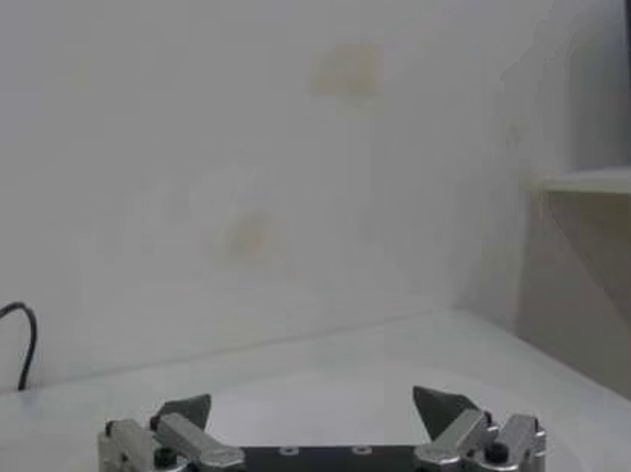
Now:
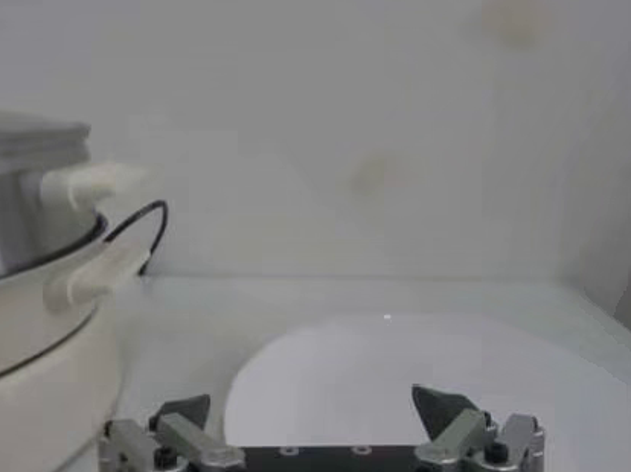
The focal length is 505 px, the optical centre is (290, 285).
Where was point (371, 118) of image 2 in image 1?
[233, 182]
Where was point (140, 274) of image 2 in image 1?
[20, 389]
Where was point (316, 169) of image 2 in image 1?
[189, 243]
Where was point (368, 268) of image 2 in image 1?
[264, 334]
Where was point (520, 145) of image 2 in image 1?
[384, 185]
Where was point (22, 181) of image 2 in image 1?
out of view
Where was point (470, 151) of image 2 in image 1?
[338, 198]
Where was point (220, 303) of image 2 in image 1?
[105, 403]
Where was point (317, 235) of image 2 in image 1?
[205, 309]
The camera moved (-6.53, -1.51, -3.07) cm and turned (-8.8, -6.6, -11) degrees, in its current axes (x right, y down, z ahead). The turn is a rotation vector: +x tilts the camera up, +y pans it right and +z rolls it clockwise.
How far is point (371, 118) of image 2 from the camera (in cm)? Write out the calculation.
In image 1: (233, 182)
Lens distortion: small
Without the rotation = (233, 182) rotated by (8.8, 6.6, 11) degrees = (319, 95)
Parallax in x = 319 − 371 = -52 px
Pixels from centre = 319 − 290 = 29 px
Depth = (focal length × move right − pixels from centre × move ahead) / parallax = (505 × (-6.53) − 29 × (-3.07)) / (-52) = (-3297.65 − (-89.03)) / (-52) = -3208.62 / (-52) = 61.7 cm
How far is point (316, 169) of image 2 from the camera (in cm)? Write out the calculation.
In image 1: (189, 243)
Lens distortion: small
Without the rotation = (189, 243) rotated by (8.8, 6.6, 11) degrees = (264, 152)
Parallax in x = 264 − 316 = -52 px
Pixels from centre = 264 − 290 = -26 px
Depth = (focal length × move right − pixels from centre × move ahead) / parallax = (505 × (-6.53) − (-26) × (-3.07)) / (-52) = (-3297.65 − 79.82) / (-52) = -3377.47 / (-52) = 65.0 cm
